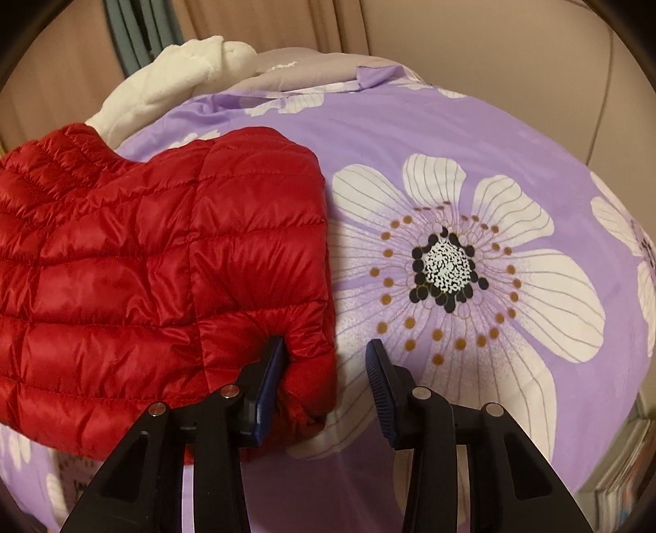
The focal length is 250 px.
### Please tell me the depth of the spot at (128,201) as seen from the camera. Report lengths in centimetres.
9.3 centimetres, roughly.

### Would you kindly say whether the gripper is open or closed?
It is open.

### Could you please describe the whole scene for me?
A black two-fingered gripper reaches in from the bottom of the view, next to a red quilted, puffy item on the left. Beneath it is purple fabric printed with big white flowers, with some cream and beige fabric lying towards the back. Behind everything is a beige padded-looking surface, with a bit of teal fabric at the upper left.

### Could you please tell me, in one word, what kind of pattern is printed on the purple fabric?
Floral

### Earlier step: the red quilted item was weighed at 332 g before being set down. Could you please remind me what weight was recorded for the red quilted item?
332 g

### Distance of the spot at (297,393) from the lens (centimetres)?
About 9.1 centimetres from the camera.

